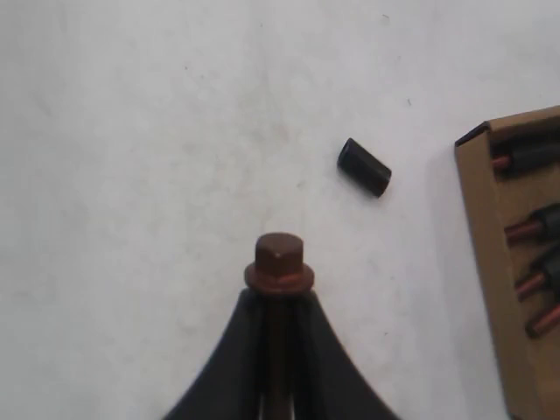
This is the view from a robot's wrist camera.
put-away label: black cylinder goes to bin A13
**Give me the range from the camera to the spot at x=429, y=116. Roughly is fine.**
About 28 cm.

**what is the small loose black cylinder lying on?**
it's lying on the pale white surface.

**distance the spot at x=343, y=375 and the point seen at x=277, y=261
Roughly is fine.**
About 3 cm.

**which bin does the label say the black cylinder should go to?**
it should go to bin A13.

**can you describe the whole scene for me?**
a pale, slightly marked surface is seen from above, with a small black cylinder lying on it. a brown box at the right edge holds some dark pieces with reddish ends. at the bottom, a blurry dark gripper points into view with a reddish-brown, bolt-like piece at its tip.

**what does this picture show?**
it shows a gripper with a reddish-brown piece at its tip over a pale surface, with a small black cylinder and a brown box of dark and reddish parts nearby.

